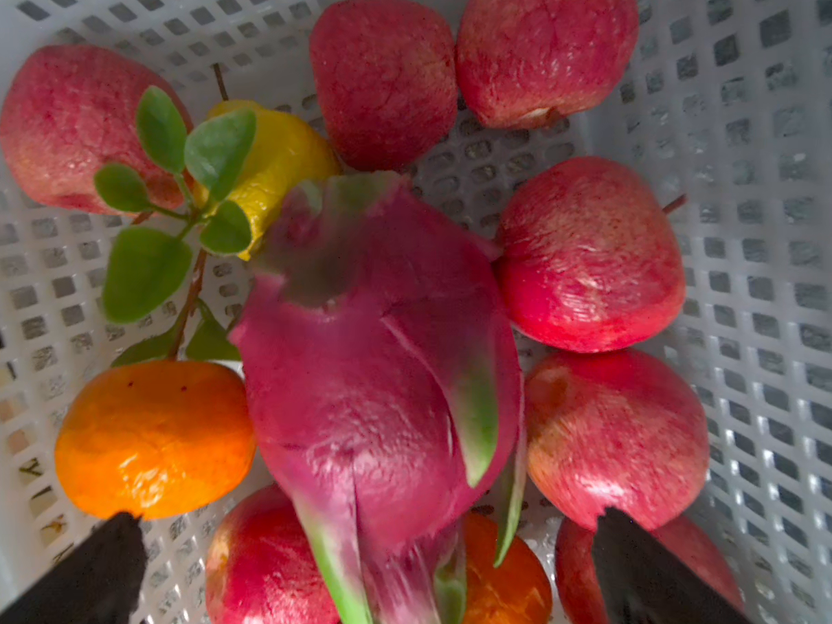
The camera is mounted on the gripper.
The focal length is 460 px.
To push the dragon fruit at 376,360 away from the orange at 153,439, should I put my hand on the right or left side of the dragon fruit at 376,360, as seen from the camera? Left.
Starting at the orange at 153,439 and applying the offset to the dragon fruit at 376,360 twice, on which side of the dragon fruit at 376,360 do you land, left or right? Right.
